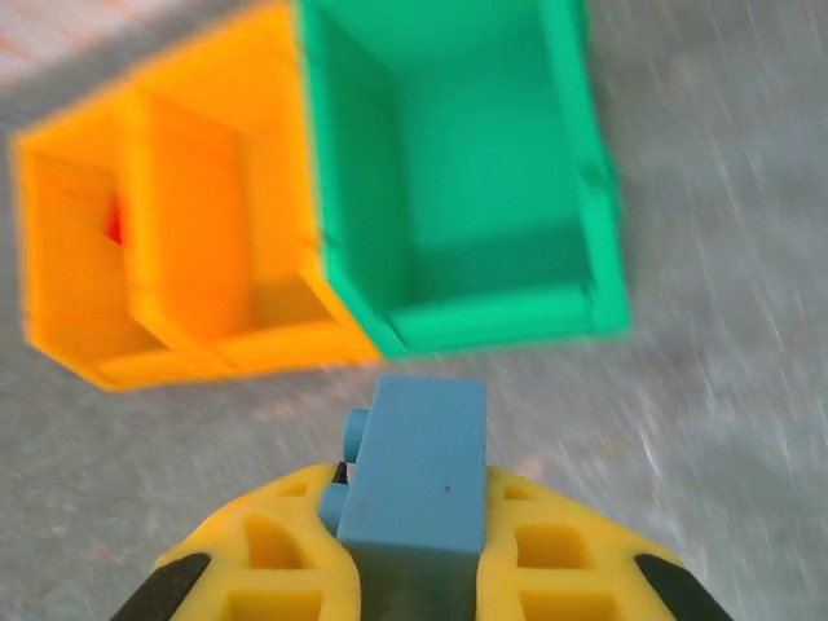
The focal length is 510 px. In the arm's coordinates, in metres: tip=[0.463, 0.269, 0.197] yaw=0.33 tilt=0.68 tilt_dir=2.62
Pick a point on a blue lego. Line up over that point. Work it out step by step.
Blue lego: at (409, 524)
Where the gripper would land: (588, 389)
Error right in the picture ~ 0.011 m, after correcting for the viewing angle (in raw pixels, the point is left of the landing spot)
Error up in the picture ~ 0.006 m, after correcting for the viewing angle (in raw pixels, the point is below the landing spot)
Picture right, in the arm's axes = (cos(yaw), sin(yaw)) = (cos(0.33), sin(0.33)) = (0.946, 0.324)
Picture up, in the arm's axes = (-sin(yaw), cos(yaw)) = (-0.324, 0.946)
Move = error right * picture right + error up * picture up = 0.011 * (0.946, 0.324) + 0.006 * (-0.324, 0.946) = (0.008, 0.009) m
Goal = tip + move = (0.463, 0.269) + (0.008, 0.009) = (0.471, 0.278) m
Distance to move = sqrt(0.008**2 + 0.009**2) = 0.012 m
Lined up already (within 0.02 m)? 0.012 < 0.02, so yes
